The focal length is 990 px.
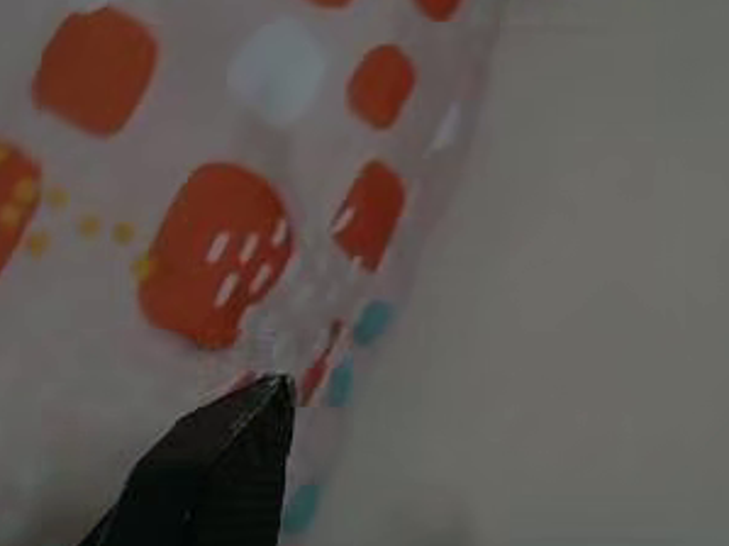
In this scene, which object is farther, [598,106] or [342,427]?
[598,106]

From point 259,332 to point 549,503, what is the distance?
0.137 metres

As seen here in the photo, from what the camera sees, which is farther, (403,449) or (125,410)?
(403,449)

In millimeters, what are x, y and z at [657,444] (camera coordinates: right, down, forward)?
(110, 65, 359)

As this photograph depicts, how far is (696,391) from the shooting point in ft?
1.211

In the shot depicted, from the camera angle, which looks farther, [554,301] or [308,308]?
[554,301]

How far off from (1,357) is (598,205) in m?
0.245

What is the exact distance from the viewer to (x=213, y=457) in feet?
0.305

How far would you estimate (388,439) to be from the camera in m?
0.352

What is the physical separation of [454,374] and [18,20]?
0.187 m

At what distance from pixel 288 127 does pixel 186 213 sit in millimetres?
39

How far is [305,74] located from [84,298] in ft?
0.285

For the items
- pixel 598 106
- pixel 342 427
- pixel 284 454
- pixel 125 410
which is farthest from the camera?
pixel 598 106

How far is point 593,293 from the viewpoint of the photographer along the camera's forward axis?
0.382 m

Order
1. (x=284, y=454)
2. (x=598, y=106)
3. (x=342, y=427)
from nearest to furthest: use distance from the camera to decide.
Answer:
1. (x=284, y=454)
2. (x=342, y=427)
3. (x=598, y=106)

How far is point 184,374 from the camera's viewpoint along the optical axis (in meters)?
0.259

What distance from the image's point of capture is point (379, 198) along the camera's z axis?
303 mm

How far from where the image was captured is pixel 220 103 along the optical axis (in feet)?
0.881

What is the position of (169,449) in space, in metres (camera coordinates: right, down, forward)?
(-0.018, 0.017, 0.096)

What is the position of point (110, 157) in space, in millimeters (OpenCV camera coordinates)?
(-62, -29, 255)

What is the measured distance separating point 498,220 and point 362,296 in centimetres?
10.5

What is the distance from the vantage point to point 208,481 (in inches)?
3.53

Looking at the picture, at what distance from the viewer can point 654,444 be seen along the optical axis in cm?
35.9
